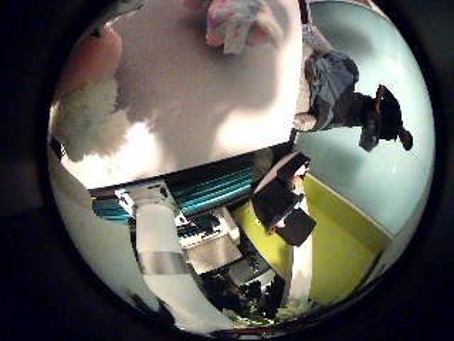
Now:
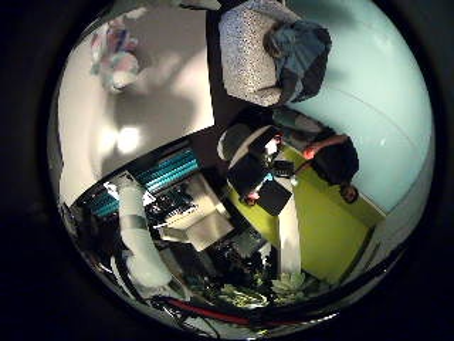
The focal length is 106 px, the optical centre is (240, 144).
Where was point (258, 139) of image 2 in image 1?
[289, 165]
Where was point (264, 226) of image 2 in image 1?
[274, 255]
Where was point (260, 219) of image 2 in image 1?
[270, 247]
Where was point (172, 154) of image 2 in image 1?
[232, 169]
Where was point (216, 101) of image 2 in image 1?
hidden
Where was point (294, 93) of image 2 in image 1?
[326, 120]
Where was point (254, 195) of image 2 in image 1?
[280, 223]
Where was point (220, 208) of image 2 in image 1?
[235, 233]
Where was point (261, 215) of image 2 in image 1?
[273, 243]
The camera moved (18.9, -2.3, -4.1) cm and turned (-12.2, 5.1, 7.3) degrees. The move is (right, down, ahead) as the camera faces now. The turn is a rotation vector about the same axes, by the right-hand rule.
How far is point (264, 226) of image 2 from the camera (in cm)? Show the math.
Same point in image 1: (274, 255)
Lens distortion: too large to triangulate
Estimated depth ~ 143.0 cm
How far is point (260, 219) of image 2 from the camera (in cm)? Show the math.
Same point in image 1: (270, 247)
Lens distortion: too large to triangulate
Estimated depth ~ 153.4 cm
